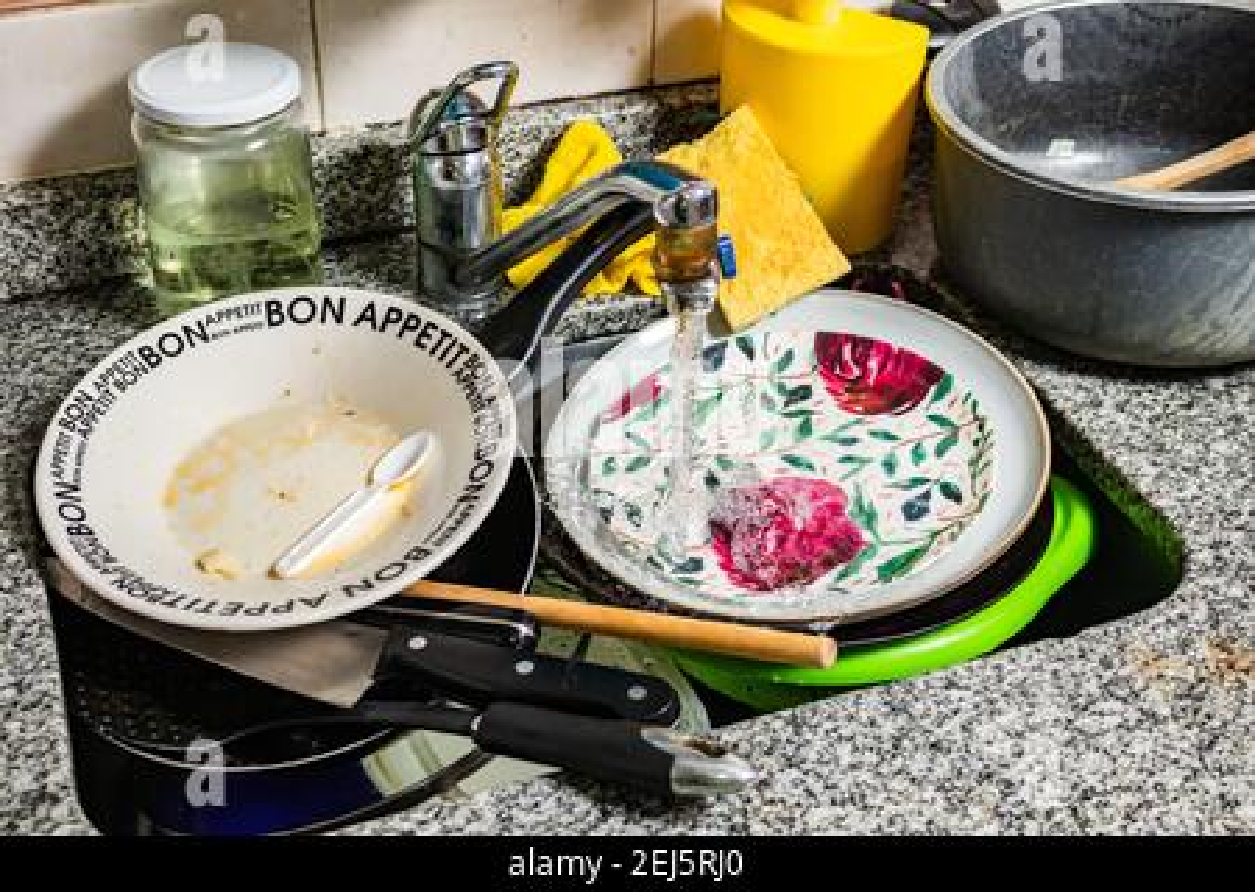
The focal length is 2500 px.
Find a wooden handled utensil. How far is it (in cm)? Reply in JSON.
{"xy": [651, 625], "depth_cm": 117.1}
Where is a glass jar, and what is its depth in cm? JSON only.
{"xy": [224, 174], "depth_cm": 131.4}
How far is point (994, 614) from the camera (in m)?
1.24
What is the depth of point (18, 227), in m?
1.33
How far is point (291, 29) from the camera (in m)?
1.33
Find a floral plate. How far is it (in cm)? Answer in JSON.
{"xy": [801, 464], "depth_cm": 133.7}
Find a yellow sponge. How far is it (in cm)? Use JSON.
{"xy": [759, 221], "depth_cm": 137.6}
